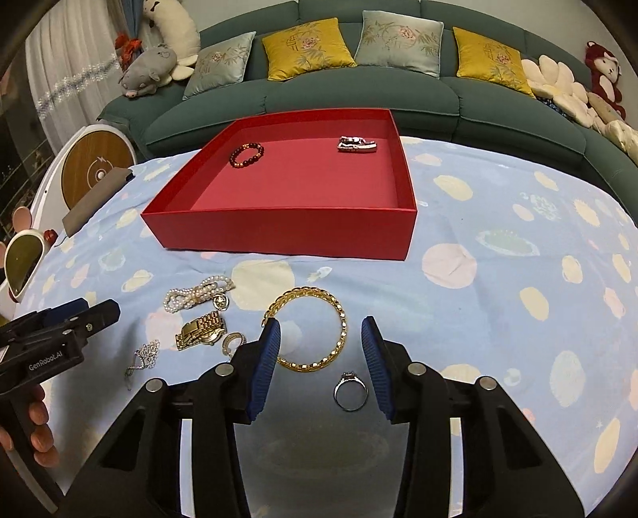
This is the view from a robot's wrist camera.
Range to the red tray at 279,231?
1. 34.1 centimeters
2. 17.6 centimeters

2.

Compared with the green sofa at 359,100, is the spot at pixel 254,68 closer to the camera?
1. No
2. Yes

1.

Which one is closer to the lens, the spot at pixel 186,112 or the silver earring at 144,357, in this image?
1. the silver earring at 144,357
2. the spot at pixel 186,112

1.

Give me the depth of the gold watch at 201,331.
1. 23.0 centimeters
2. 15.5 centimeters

2.

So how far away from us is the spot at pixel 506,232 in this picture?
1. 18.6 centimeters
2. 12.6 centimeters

1.

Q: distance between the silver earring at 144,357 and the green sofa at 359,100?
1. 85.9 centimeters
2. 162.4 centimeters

1.

